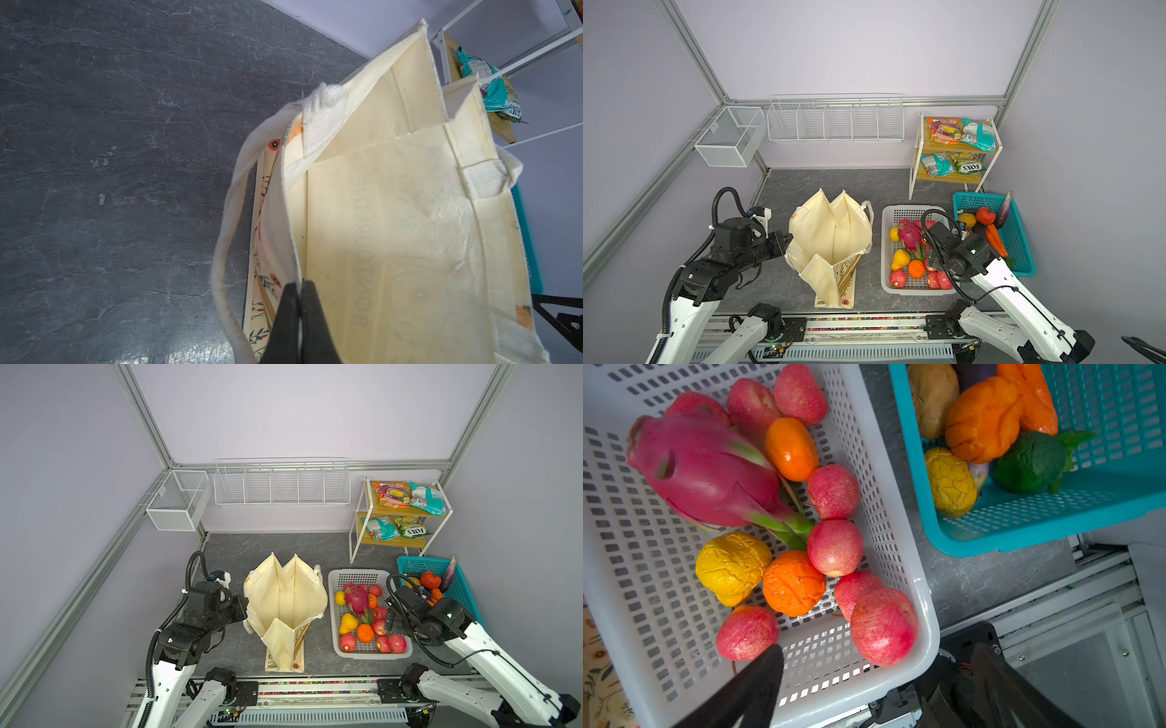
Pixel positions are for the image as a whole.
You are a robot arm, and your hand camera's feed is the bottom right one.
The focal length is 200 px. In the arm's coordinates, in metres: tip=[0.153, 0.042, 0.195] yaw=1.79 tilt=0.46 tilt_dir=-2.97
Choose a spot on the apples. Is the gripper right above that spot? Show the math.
Apples: at (883, 625)
Spot straight below the gripper: (873, 603)
Offset right in the image ≈ 0.008 m
Offset up in the image ≈ -0.014 m
Image right, in the arm's axes = (cos(yaw), sin(yaw)) = (cos(1.79), sin(1.79)) = (-0.217, 0.976)
Image up, in the arm's axes = (-sin(yaw), cos(yaw)) = (-0.976, -0.217)
Move = offset right × image right + offset up × image up = 0.008 × (-0.217, 0.976) + (-0.014) × (-0.976, -0.217) = (0.012, 0.011) m
New position = tip + move = (0.153, 0.042) + (0.012, 0.011) = (0.165, 0.053) m
Length of the move = √(0.012² + 0.011²) = 0.016 m
Lined up (within 0.02 m)? 0.016 < 0.02, so yes
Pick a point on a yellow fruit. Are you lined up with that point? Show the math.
Yellow fruit: at (732, 565)
Spot straight below the gripper: (873, 603)
Offset right in the image ≈ -0.142 m
Offset up in the image ≈ 0.025 m
Image right, in the arm's axes = (cos(yaw), sin(yaw)) = (cos(1.79), sin(1.79)) = (-0.217, 0.976)
Image up, in the arm's axes = (-sin(yaw), cos(yaw)) = (-0.976, -0.217)
Move = offset right × image right + offset up × image up = -0.142 × (-0.217, 0.976) + 0.025 × (-0.976, -0.217) = (0.006, -0.144) m
New position = tip + move = (0.153, 0.042) + (0.006, -0.144) = (0.159, -0.102) m
Length of the move = √(0.006² + (-0.144)²) = 0.144 m
Lined up (within 0.02 m)? 0.144 ≥ 0.02, so no
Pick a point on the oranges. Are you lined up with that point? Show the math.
Oranges: at (793, 583)
Spot straight below the gripper: (873, 603)
Offset right in the image ≈ -0.084 m
Offset up in the image ≈ 0.006 m
Image right, in the arm's axes = (cos(yaw), sin(yaw)) = (cos(1.79), sin(1.79)) = (-0.217, 0.976)
Image up, in the arm's axes = (-sin(yaw), cos(yaw)) = (-0.976, -0.217)
Move = offset right × image right + offset up × image up = -0.084 × (-0.217, 0.976) + 0.006 × (-0.976, -0.217) = (0.012, -0.083) m
New position = tip + move = (0.153, 0.042) + (0.012, -0.083) = (0.165, -0.041) m
Length of the move = √(0.012² + (-0.083)²) = 0.084 m
Lined up (within 0.02 m)? 0.084 ≥ 0.02, so no
